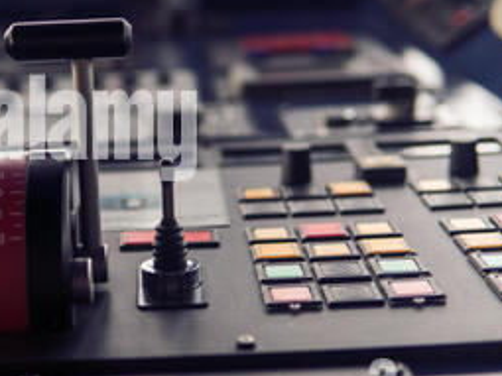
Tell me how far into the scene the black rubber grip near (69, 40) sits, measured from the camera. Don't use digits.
Seventy-six centimetres
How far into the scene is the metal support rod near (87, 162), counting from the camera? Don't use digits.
Seventy-seven centimetres
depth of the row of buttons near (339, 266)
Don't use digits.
Seventy-nine centimetres
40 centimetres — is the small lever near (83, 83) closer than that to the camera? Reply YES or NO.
NO
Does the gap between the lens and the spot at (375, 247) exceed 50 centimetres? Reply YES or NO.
YES
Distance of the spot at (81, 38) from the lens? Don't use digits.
Seventy-six centimetres
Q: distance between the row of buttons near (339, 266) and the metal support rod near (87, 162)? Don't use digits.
Fifteen centimetres
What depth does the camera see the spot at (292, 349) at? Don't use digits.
Seventy-one centimetres
